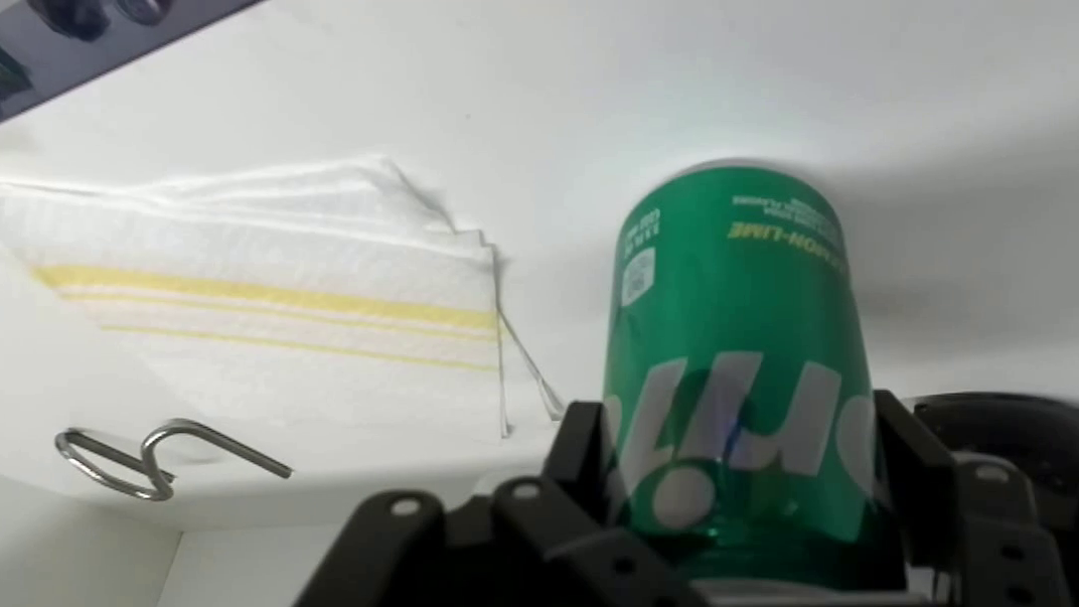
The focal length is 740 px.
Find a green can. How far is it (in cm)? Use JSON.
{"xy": [734, 291], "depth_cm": 14.8}
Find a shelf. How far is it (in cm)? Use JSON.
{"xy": [503, 91], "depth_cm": 15.9}
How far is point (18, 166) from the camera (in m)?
0.20
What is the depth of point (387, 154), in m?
0.18
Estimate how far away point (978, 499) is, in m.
0.12
